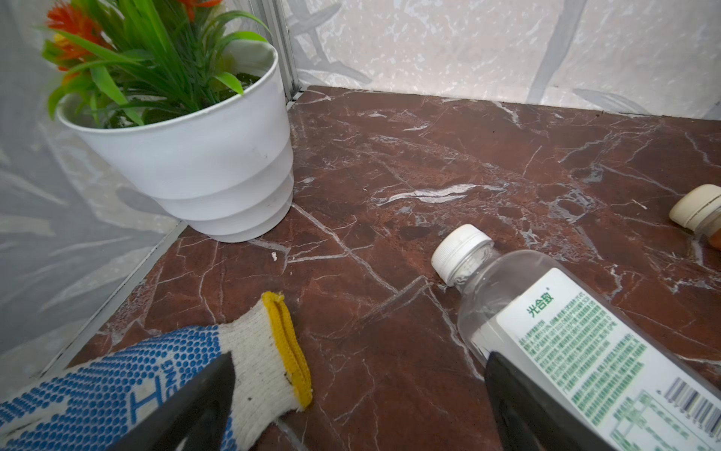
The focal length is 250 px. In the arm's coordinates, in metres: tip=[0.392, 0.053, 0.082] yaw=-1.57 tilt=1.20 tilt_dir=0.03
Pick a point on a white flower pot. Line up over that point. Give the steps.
White flower pot: pixel (211, 160)
Going straight down, the gripper lands at: (365, 406)
Gap right in the image ~ -0.083 m
Gap up in the image ~ 0.099 m
Image right, in the arm's axes = (cos(yaw), sin(yaw)) = (cos(-1.57), sin(-1.57)) = (0.001, -1.000)
Image up, in the arm's axes = (-sin(yaw), cos(yaw)) = (1.000, 0.001)
Move = gap right * image right + gap up * image up = -0.083 * (0.001, -1.000) + 0.099 * (1.000, 0.001) = (0.099, 0.083) m
New position = tip + move = (0.392, 0.053) + (0.099, 0.083) = (0.491, 0.136) m
Distance to move = sqrt(0.099**2 + 0.083**2) = 0.129 m
Lined up before the move (within 0.02 m)? 0.129 >= 0.02, so no
